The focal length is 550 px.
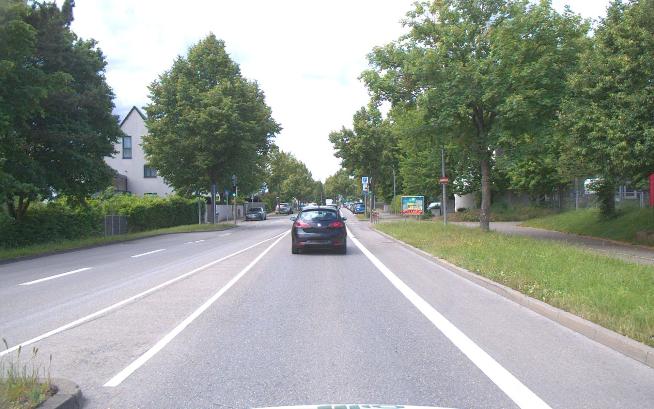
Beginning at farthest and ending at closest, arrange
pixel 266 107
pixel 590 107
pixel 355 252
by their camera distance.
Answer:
1. pixel 266 107
2. pixel 590 107
3. pixel 355 252

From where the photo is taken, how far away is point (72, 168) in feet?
86.6

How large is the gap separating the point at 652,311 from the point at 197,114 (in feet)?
108

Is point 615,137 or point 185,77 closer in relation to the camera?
point 615,137

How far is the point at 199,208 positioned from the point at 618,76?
128ft

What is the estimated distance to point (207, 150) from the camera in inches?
1428

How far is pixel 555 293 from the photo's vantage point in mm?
8602

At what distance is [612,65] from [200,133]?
26425 millimetres

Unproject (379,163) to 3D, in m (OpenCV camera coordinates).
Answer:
(4.54, -3.45, 52.92)

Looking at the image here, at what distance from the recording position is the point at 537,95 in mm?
21502

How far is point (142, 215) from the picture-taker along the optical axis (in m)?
43.3

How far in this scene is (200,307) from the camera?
8040 millimetres

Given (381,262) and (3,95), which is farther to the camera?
(3,95)

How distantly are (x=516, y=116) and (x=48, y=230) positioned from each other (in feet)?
82.4

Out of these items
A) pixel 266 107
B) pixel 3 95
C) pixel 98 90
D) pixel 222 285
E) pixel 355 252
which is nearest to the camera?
pixel 222 285

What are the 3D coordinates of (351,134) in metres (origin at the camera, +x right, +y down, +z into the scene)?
(1.91, -6.27, 54.45)

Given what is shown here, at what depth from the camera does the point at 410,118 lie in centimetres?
4477

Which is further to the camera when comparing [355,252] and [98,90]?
[98,90]

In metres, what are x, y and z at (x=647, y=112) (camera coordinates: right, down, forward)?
(9.92, -2.67, 17.35)

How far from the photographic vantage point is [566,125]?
21102mm

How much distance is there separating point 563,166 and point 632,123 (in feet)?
34.7

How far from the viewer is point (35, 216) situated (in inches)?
1188

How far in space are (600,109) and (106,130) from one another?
23679mm
